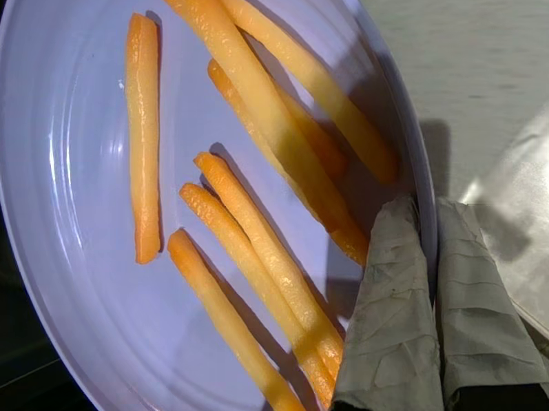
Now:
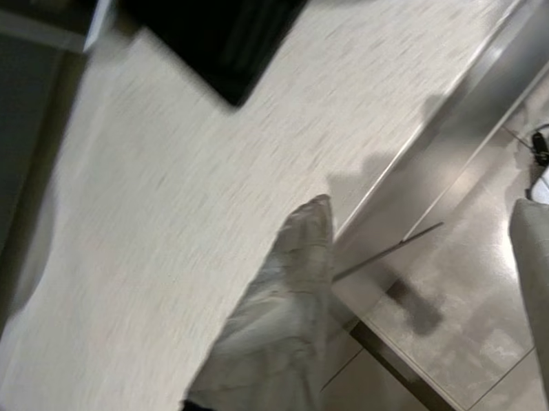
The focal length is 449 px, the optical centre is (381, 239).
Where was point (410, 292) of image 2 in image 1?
[495, 216]
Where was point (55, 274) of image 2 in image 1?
hidden
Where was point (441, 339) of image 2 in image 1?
[528, 264]
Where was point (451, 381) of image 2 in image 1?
[540, 307]
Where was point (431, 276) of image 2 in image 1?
[517, 197]
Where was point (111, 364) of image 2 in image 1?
hidden
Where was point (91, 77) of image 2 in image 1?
out of view
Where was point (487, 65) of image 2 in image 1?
out of view
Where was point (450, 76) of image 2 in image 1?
out of view
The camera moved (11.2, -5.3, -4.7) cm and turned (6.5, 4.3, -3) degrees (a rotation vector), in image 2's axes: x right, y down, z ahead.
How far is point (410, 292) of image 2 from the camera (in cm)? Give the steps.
Match in image 1: (495, 216)
Lens distortion: small
Corrected for the turn = (495, 216) rotated by (-6.5, -4.3, 3) degrees = (460, 272)
Shift in x = 460 - 410 = 50 px
Pixels from centre = 460 - 381 = 79 px
Depth = (focal length × move right - pixels from centre × move ahead) / shift = (449 × 11.2 - 79 × (-4.7)) / 50 = (5028.8 - (-371.3)) / 50 = 5400.1 / 50 = 108.0 cm
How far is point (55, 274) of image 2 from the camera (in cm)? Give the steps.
Match in image 1: hidden, so can't triangulate
Depth by eye ≈ 37.8 cm
